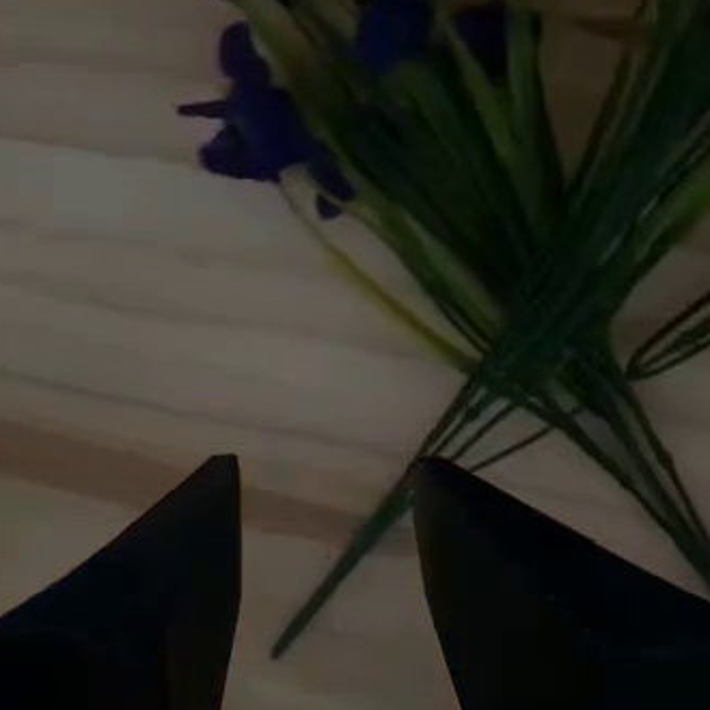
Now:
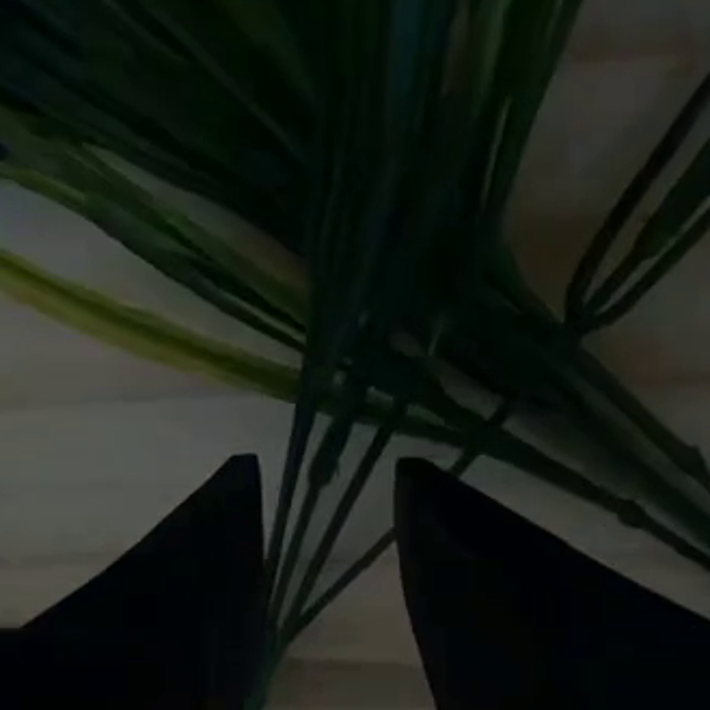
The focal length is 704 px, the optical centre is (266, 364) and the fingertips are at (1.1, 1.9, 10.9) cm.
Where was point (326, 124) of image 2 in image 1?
[546, 247]
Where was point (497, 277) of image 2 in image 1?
[601, 340]
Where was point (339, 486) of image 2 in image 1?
[478, 424]
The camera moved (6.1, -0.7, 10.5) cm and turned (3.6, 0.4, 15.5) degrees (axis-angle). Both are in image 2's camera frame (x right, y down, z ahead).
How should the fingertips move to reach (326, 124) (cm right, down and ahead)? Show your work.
Match in image 1: (546, 247)
Lens distortion: small
Corrected for the turn = (546, 247) rotated by (-3.6, -0.4, -15.5) degrees = (502, 223)
Parallax in x = 502 - 326 = 176 px
Pixels from centre = 502 - 266 = 236 px
Depth = (focal length × move right - pixels from centre × move ahead) / parallax = (704 × 6.1 - 236 × 10.5) / 176 = (4294.4 - 2478) / 176 = 1816.4 / 176 = 10.3 cm
Right of the camera = (x - centre x) × depth / focal length = (326 - 266) × 10.3 / 704 = 0.9 cm
Down from the camera = (y - centre y) × depth / focal length = (124 - 364) × 10.3 / 704 = -3.5 cm
Offset = (right, down, depth) - fingertips = (0.9, -3.5, 10.3) - (1.1, 1.9, 10.9) = (-0.2, -5.4, -0.6) cm
Is that point where the fingertips would close? no
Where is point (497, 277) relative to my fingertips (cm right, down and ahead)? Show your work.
Match in image 1: (601, 340)
Lens distortion: too large to triangulate
Depth ≈ 10.7 cm
Right of the camera = (x - centre x) × depth / focal length = (497 - 266) × 10.7 / 704 = 3.5 cm
Down from the camera = (y - centre y) × depth / focal length = (277 - 364) × 10.7 / 704 = -1.3 cm
Offset = (right, down, depth) - fingertips = (3.5, -1.3, 10.7) - (1.1, 1.9, 10.9) = (2.4, -3.2, -0.2) cm
Is that point where the fingertips would close? no
